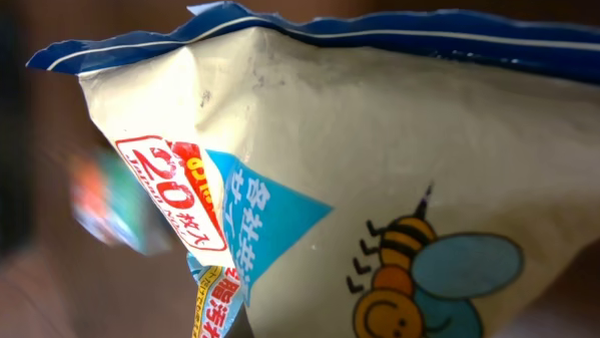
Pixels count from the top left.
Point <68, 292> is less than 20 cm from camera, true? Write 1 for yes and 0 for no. 0
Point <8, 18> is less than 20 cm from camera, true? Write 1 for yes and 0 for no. 0
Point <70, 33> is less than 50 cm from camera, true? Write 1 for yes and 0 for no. 1
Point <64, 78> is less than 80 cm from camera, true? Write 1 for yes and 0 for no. 1
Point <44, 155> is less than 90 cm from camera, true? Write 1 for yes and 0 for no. 1
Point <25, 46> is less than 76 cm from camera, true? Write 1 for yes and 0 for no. 1
